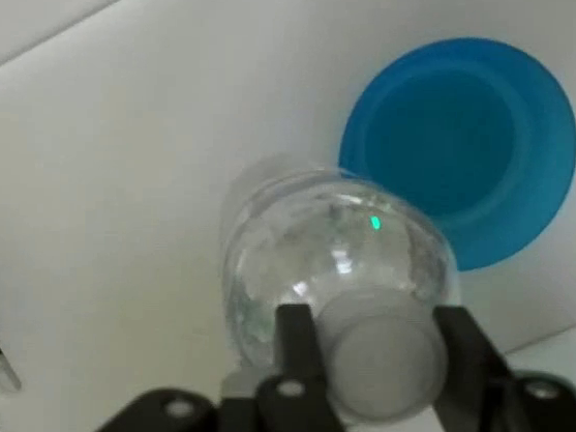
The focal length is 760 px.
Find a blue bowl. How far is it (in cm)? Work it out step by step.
Position in the image: (461, 137)
Edges: (387, 68), (555, 213)
Apparent size = √((555 - 387)² + (213 - 68)²) = 222 px
Physical size ≈ 11.7 cm
Depth = focal length × physical size / apparent size = 760 × 11.7 / 222 = 40.1 cm
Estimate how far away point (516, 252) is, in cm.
45.4
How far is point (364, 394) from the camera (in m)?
0.162
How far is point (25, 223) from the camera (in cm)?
45.9
